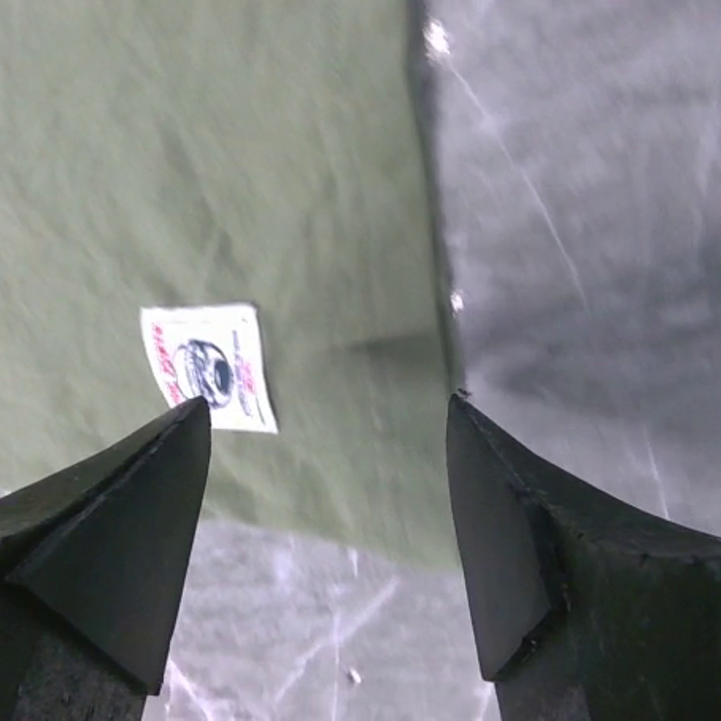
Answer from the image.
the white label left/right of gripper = left
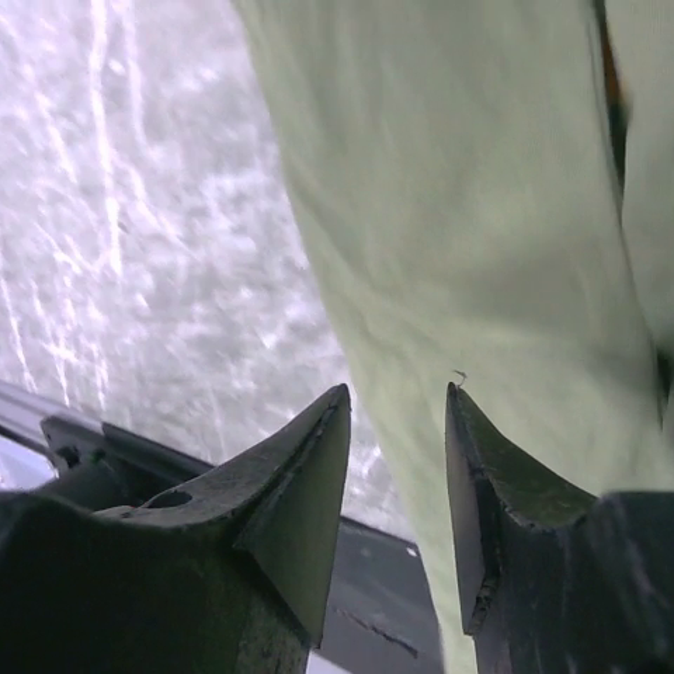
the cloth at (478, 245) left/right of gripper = right
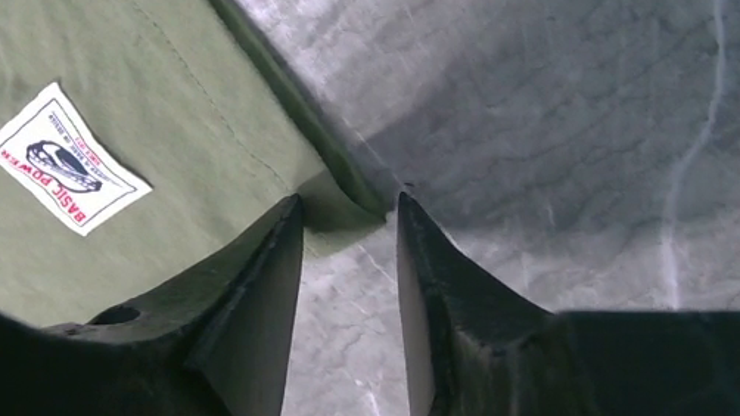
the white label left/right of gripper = left
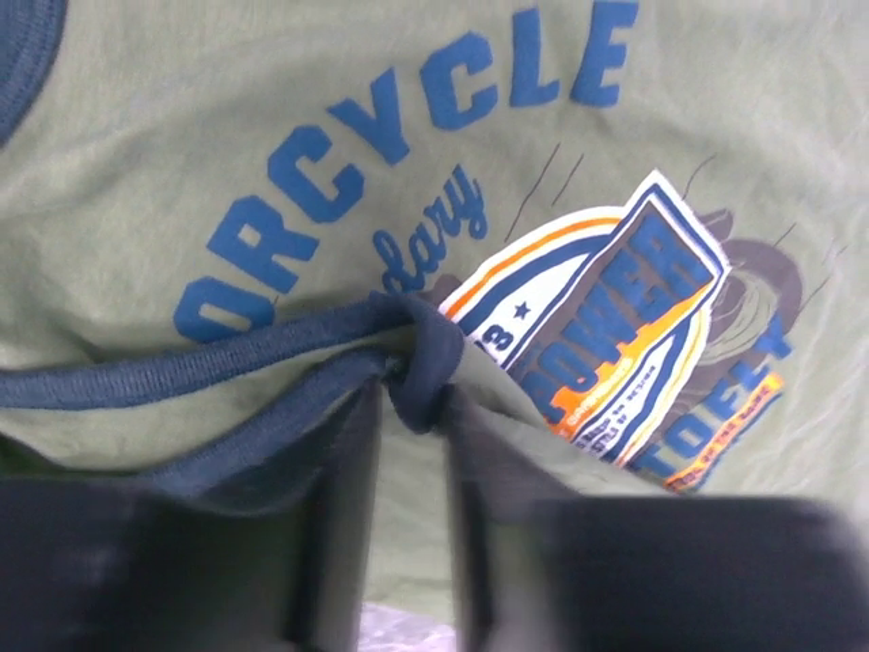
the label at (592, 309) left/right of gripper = right
